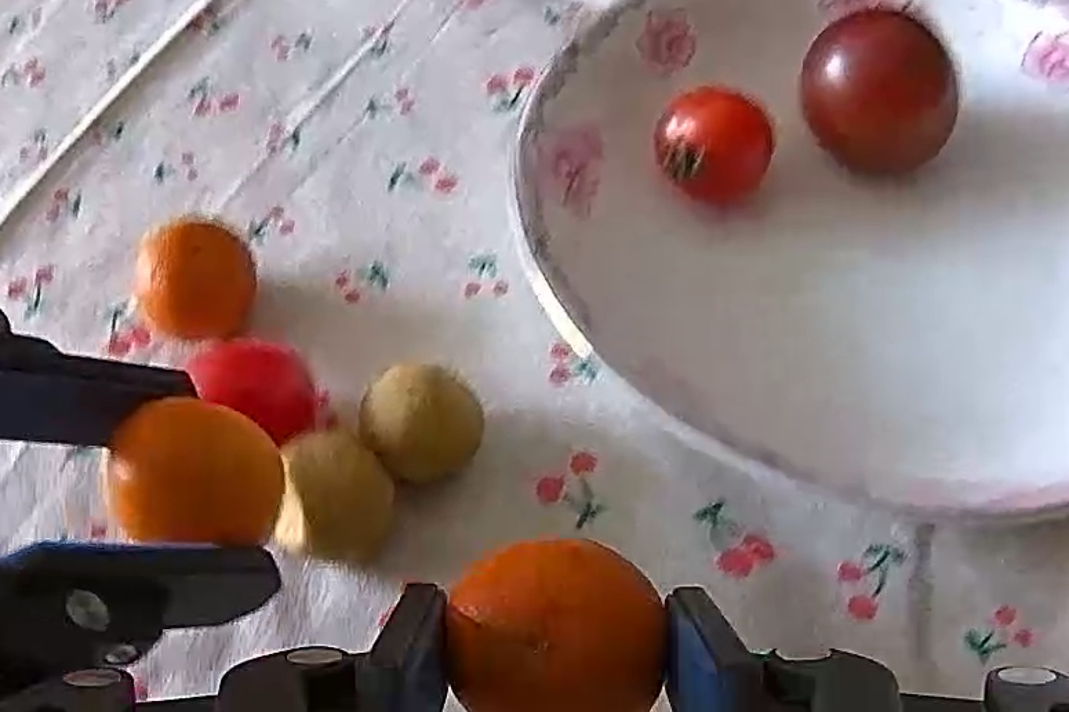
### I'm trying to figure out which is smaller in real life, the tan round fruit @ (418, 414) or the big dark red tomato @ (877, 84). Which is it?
the tan round fruit

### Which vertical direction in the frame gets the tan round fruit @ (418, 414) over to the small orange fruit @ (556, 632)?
down

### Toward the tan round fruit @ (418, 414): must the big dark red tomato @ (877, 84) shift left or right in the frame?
left

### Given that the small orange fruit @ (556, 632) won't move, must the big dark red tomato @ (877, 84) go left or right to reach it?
left

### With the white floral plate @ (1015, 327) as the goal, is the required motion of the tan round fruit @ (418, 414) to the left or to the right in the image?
right

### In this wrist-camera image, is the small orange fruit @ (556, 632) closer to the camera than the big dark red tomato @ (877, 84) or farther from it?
closer

